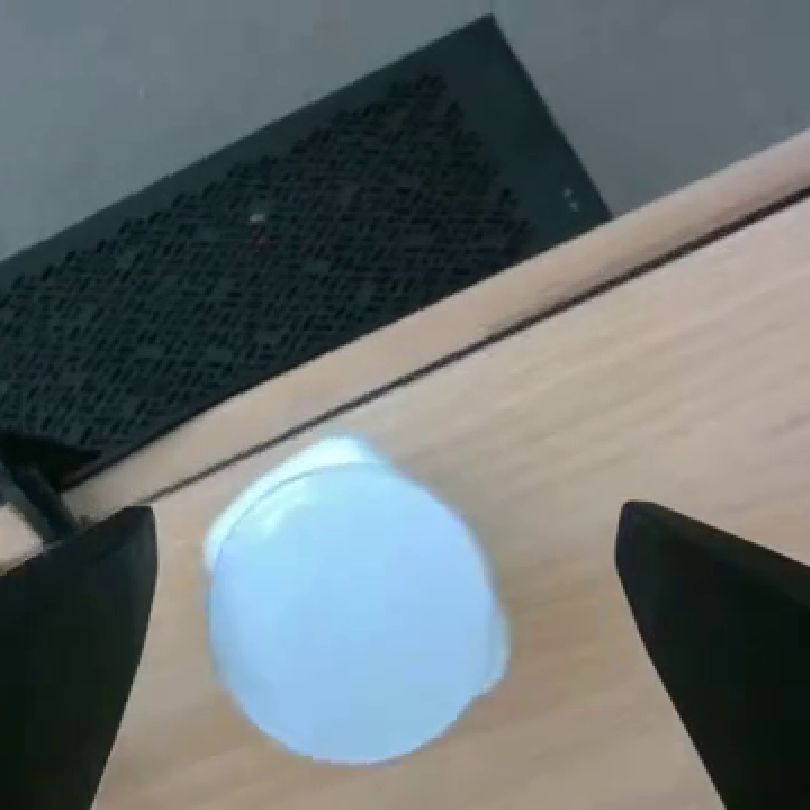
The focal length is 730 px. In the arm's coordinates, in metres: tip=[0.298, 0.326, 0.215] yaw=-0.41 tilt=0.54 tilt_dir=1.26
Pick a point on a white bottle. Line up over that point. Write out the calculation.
White bottle: pixel (354, 610)
Going straight down, the gripper lands at: (387, 540)
Gap right in the image ≈ -0.004 m
Gap up in the image ≈ -0.011 m
Image right, in the arm's axes = (cos(yaw), sin(yaw)) = (cos(-0.41), sin(-0.41)) = (0.917, -0.399)
Image up, in the arm's axes = (-sin(yaw), cos(yaw)) = (0.399, 0.917)
Move = gap right * image right + gap up * image up = -0.004 * (0.917, -0.399) + (-0.011) * (0.399, 0.917) = (-0.008, -0.008) m
Target = tip + move = (0.298, 0.326) + (-0.008, -0.008) = (0.290, 0.318) m
Distance to move = sqrt((-0.008)^2 + (-0.008)^2) = 0.011 m
Lined up to begin with (within 0.02 m)? 0.011 < 0.02, so yes
